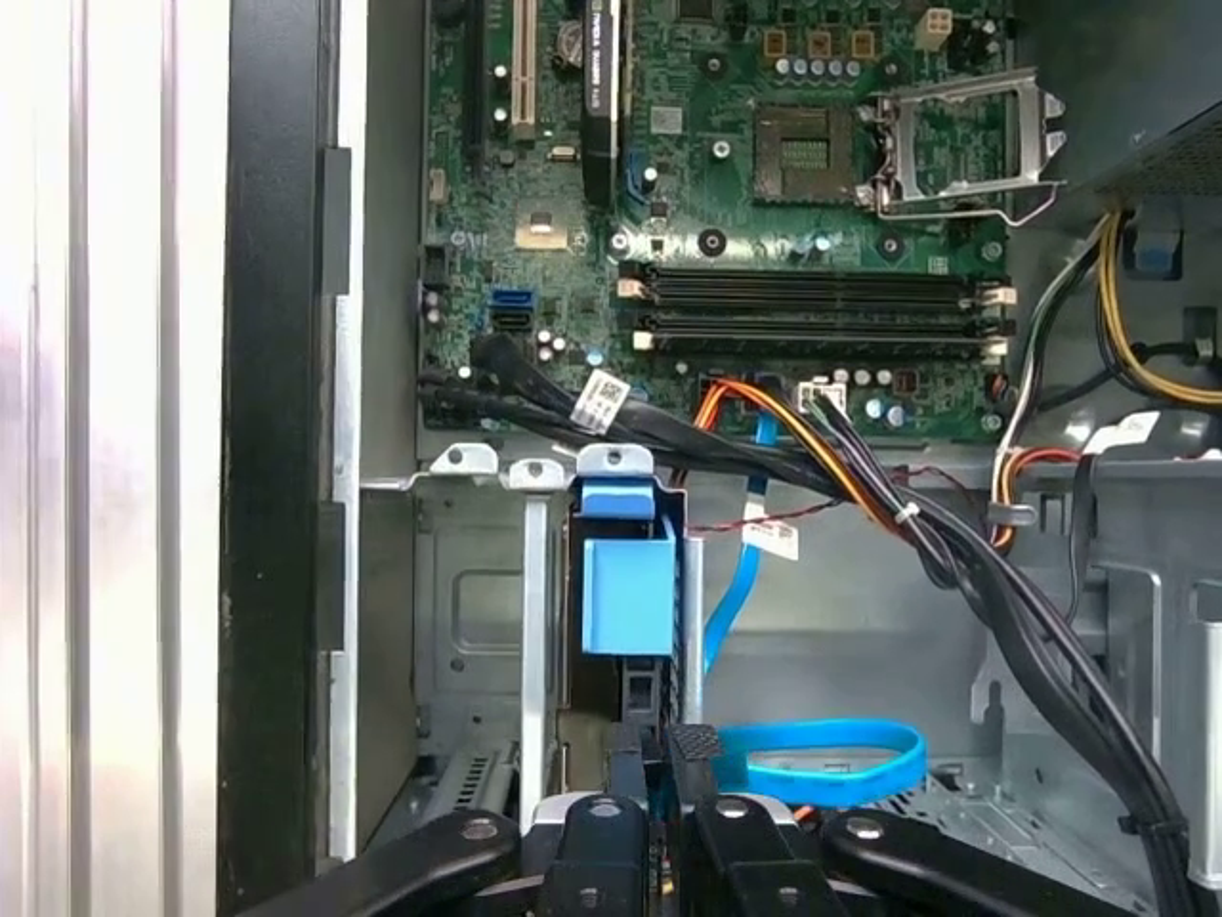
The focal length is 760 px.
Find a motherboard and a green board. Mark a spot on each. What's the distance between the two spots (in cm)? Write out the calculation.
Motherboard: pixel (655, 170), depth ≈ 31.5 cm
Green board: pixel (697, 113), depth ≈ 31.6 cm
Gap across the image ≈ 3.0 cm
Depth gap = 31.6 - 31.5 = 0.1 cm
Total distance = √(gap across the image² + depth gap²) = √(3.0² + 0.1²) = 3.0 cm
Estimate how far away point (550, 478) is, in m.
0.172
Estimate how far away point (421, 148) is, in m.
0.315
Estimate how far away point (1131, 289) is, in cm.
32.8
